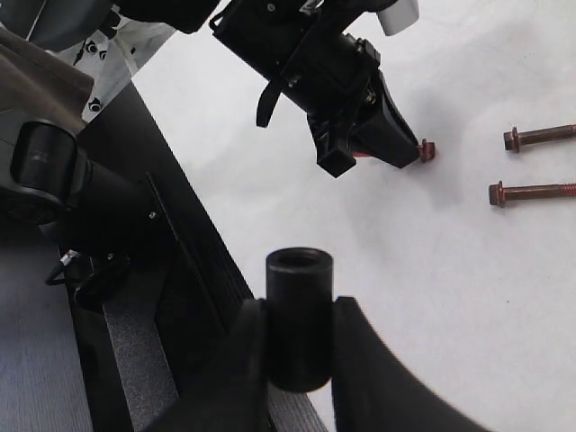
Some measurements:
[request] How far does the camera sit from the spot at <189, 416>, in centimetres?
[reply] Estimated at 7.2cm.
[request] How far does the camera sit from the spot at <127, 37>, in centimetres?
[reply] Estimated at 236.5cm.
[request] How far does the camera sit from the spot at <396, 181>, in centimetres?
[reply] Estimated at 39.0cm.
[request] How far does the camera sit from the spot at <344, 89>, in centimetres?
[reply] Estimated at 30.3cm.
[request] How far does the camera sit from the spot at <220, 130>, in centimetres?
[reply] Estimated at 54.8cm.
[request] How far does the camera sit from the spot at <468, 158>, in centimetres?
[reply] Estimated at 36.5cm.
